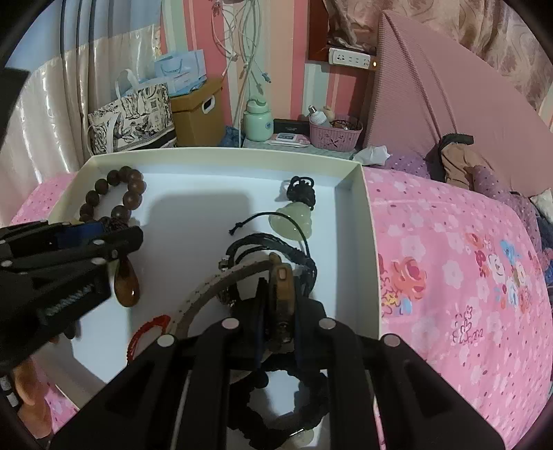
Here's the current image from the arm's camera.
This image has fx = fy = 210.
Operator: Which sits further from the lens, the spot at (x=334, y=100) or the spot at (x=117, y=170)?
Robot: the spot at (x=334, y=100)
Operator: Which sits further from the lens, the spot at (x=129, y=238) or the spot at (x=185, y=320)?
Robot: the spot at (x=129, y=238)
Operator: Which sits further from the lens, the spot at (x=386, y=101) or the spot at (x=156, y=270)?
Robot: the spot at (x=386, y=101)
